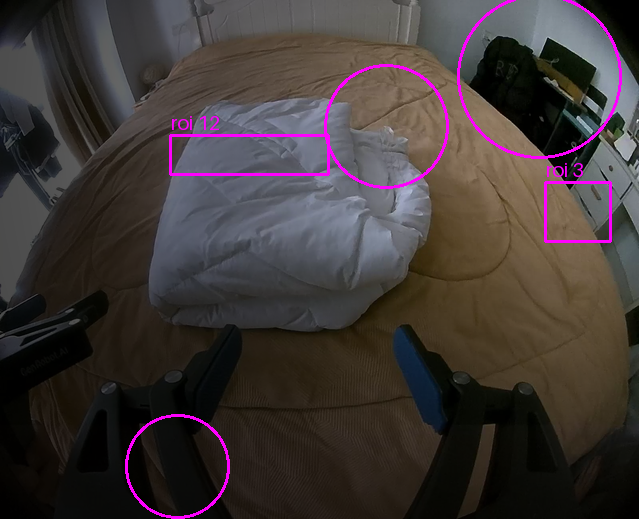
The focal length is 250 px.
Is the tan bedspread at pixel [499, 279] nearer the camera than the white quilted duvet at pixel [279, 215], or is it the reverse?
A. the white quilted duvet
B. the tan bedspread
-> A. the white quilted duvet
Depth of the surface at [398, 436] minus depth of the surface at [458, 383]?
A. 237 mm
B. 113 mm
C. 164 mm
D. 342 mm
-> B. 113 mm
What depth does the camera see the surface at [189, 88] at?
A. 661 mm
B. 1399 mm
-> A. 661 mm
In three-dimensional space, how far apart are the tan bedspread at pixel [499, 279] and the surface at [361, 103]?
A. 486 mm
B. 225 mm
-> A. 486 mm
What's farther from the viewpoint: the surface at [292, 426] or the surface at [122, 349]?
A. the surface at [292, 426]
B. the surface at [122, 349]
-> B. the surface at [122, 349]
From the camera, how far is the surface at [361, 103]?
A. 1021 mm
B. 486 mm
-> B. 486 mm
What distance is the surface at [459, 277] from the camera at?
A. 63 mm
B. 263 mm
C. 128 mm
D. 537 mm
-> B. 263 mm
